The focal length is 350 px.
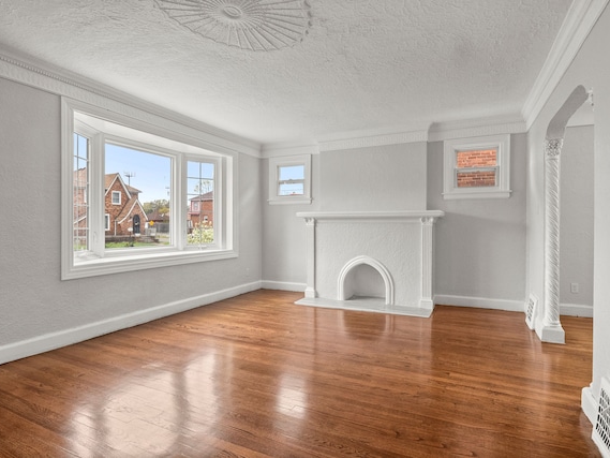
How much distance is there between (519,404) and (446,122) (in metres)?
3.66

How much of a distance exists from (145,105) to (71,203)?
4.51 ft

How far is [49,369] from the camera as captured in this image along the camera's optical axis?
274 centimetres

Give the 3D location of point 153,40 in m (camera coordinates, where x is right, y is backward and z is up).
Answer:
(-1.12, -2.61, 1.40)

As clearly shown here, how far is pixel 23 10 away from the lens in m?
2.26

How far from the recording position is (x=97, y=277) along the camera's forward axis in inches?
140

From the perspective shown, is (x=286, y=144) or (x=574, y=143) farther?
(x=286, y=144)

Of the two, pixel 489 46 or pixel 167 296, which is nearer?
pixel 489 46

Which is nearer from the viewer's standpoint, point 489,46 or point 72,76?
point 489,46

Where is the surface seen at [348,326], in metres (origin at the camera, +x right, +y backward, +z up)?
(0.49, -3.90, -1.09)

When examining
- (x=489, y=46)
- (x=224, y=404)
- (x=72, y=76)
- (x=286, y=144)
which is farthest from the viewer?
(x=286, y=144)

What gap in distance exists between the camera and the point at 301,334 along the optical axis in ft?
11.9

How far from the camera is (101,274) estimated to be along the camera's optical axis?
358 cm

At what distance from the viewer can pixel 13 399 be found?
228 cm

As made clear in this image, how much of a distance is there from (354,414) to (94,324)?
2783 mm

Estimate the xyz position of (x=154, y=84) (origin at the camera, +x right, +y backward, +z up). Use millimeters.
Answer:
(-1462, -3431, 1412)

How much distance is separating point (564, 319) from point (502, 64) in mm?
3088

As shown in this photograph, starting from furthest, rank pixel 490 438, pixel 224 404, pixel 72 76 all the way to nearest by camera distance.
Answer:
1. pixel 72 76
2. pixel 224 404
3. pixel 490 438

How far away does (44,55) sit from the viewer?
2.87 metres

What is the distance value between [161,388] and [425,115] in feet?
13.4

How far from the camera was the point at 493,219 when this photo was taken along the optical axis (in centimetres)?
459

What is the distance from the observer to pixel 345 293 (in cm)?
511

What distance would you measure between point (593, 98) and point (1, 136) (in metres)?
4.22
